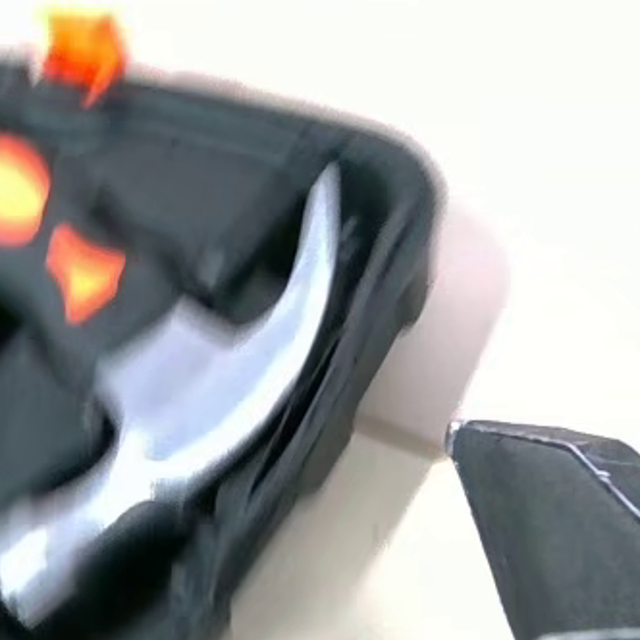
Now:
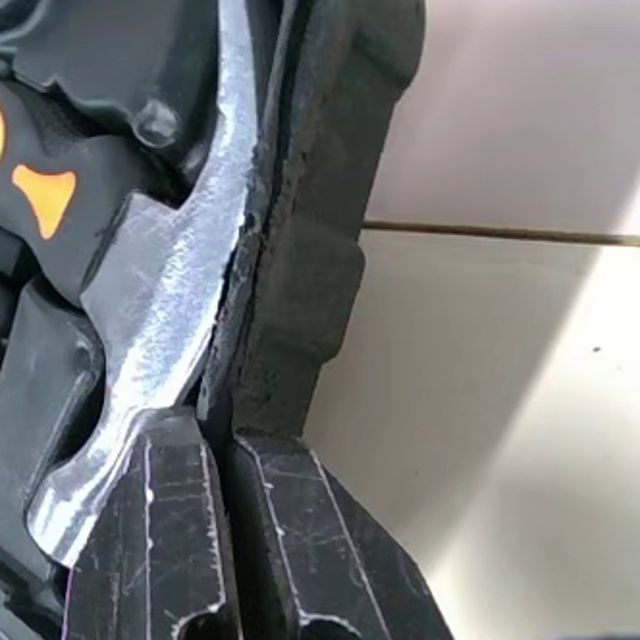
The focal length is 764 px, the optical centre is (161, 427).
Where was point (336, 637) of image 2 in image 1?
on the gripper
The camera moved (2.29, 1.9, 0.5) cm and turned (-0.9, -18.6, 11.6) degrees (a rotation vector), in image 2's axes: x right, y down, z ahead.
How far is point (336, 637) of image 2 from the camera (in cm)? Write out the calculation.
Same point in image 1: it moves with the camera, so can't triangulate
Depth ≈ 6.2 cm
